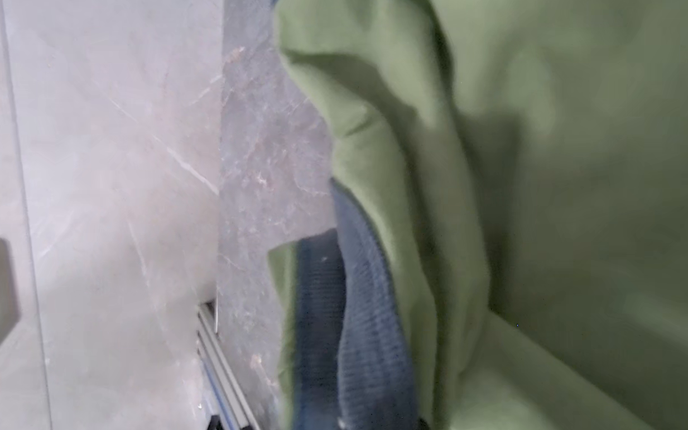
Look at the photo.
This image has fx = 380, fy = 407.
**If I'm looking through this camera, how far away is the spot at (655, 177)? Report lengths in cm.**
8.2 cm.

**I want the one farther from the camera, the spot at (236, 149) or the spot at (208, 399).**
The spot at (208, 399).

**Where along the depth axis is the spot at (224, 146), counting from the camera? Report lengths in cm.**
42.6 cm.

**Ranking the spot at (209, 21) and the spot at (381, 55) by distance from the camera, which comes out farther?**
The spot at (209, 21).

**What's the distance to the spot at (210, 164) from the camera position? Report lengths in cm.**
53.0 cm.

